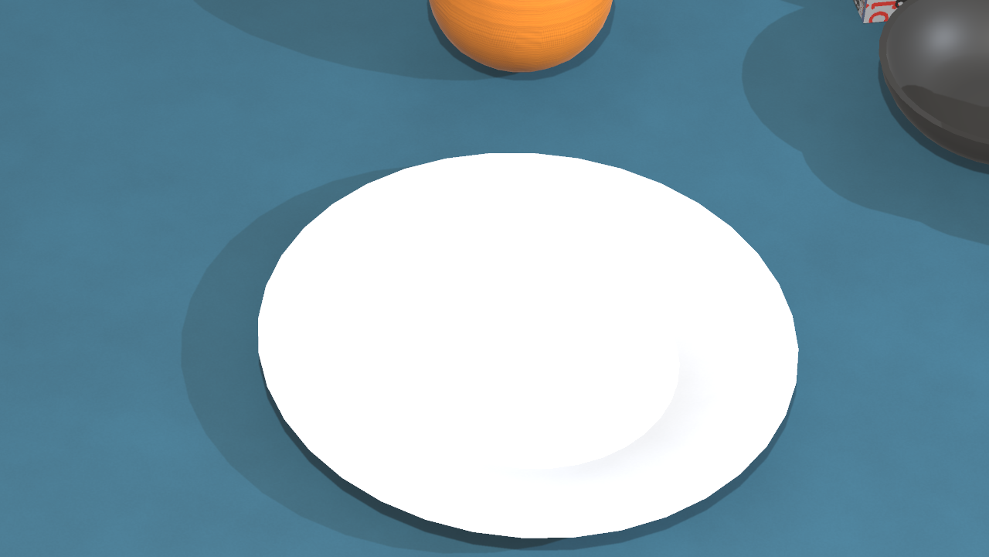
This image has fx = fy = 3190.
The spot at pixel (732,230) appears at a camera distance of 121.2 centimetres.
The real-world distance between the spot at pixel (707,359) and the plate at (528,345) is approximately 6.6 centimetres.
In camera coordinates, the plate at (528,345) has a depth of 117.8 centimetres.
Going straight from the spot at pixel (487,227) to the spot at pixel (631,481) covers 14.1 centimetres.
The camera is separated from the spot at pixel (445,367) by 116.8 centimetres.
